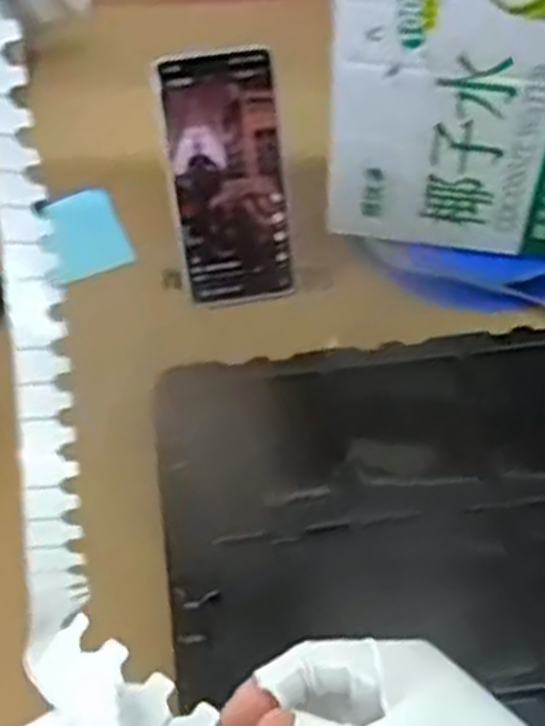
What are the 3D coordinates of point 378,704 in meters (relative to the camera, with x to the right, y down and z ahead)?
(0.039, 0.125, 0.355)

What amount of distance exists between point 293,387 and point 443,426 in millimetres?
93

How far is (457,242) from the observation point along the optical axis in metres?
0.679

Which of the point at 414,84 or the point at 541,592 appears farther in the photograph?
the point at 414,84

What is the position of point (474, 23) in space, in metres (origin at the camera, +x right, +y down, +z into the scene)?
(0.109, -0.180, 0.555)

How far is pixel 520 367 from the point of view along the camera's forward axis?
60.6 centimetres

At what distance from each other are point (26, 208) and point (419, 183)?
0.816 ft

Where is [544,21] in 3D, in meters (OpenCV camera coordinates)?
(0.143, -0.178, 0.545)

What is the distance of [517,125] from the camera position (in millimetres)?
601

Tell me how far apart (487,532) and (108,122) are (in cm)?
46.4

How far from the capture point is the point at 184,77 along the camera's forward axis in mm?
642

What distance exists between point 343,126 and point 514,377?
0.185m

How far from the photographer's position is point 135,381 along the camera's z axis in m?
0.700

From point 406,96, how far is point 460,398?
17.8cm

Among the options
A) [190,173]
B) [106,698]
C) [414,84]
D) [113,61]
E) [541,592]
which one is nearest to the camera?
[106,698]

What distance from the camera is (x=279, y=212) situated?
69.0 centimetres

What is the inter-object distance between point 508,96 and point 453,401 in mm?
176

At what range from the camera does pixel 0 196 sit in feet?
1.750

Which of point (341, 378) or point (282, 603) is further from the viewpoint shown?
point (341, 378)

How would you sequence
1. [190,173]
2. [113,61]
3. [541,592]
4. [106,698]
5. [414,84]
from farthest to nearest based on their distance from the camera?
[113,61]
[190,173]
[414,84]
[541,592]
[106,698]

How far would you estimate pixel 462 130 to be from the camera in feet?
2.004

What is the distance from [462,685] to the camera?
1.178ft

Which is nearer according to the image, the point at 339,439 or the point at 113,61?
the point at 339,439
